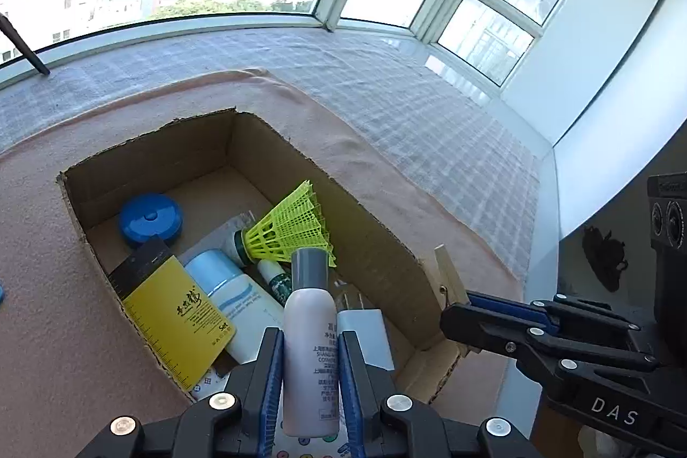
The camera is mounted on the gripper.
- Hey, how wide's the small lotion bottle at column 309, row 392? Give it in m. Leave out the unit.
= 0.018
- How far is the small lotion bottle at column 309, row 392 from me, looking through this camera? Give it in m. Leave out the unit.
= 0.102
